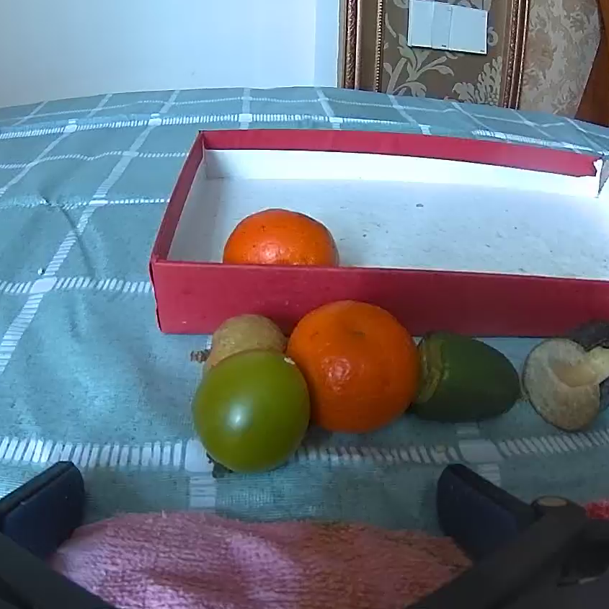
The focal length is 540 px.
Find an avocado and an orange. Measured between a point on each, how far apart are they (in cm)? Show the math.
Avocado: pixel (464, 378), depth ≈ 16.6 cm
Orange: pixel (280, 238), depth ≈ 20.1 cm
Difference in the image plane ≈ 7.8 cm
Depth difference = 20.1 - 16.6 = 3.5 cm
Straight-line distance = √(difference in the image plane² + depth difference²) = √(7.8² + 3.5²) = 8.5 cm
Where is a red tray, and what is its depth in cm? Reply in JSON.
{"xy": [450, 309], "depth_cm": 20.4}
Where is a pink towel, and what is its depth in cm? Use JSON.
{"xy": [277, 561], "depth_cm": 11.7}
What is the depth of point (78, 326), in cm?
22.2
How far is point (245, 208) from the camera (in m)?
0.315
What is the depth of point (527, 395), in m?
0.185
